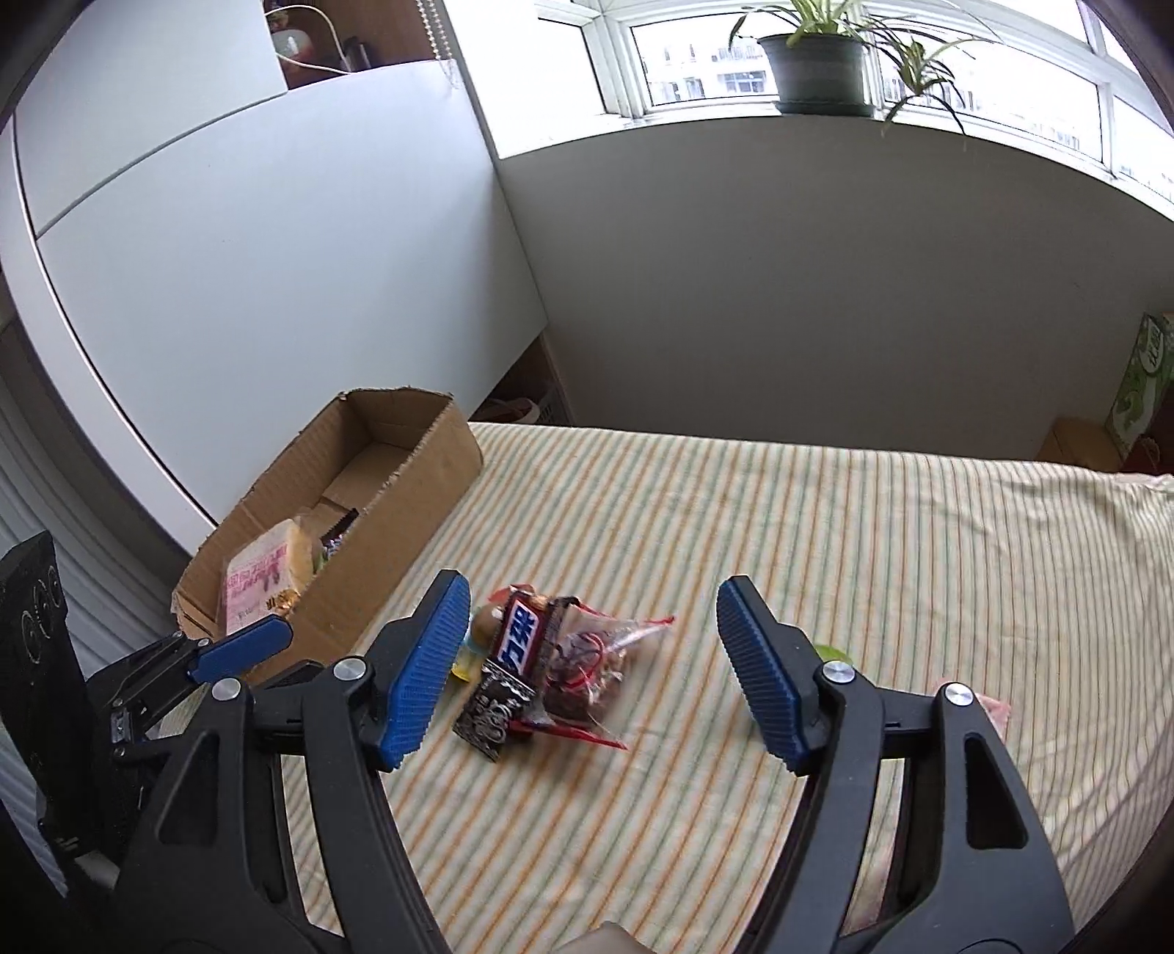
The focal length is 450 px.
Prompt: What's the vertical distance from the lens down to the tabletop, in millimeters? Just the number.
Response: 211

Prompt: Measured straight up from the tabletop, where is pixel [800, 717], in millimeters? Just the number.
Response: 129

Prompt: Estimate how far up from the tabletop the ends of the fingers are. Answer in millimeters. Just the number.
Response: 98

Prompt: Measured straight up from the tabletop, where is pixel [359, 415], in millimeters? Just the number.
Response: 35

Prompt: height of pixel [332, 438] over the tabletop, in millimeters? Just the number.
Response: 36

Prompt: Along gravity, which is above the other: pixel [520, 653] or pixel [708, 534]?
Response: pixel [520, 653]

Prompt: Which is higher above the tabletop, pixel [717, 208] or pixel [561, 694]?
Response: pixel [717, 208]

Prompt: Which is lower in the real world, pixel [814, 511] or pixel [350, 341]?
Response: pixel [814, 511]

